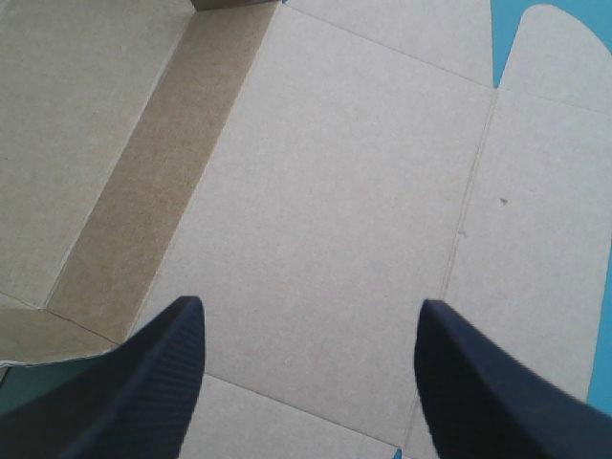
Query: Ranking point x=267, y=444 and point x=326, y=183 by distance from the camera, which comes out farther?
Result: Point x=326, y=183.
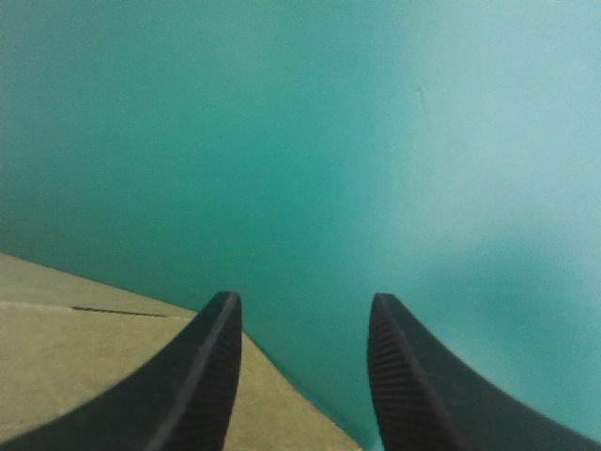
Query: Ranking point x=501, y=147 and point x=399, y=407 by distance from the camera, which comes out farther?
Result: Point x=501, y=147.
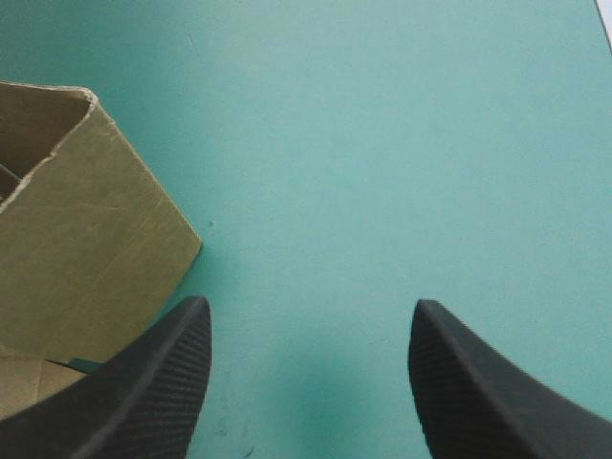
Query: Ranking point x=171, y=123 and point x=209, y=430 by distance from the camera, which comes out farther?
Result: Point x=171, y=123.
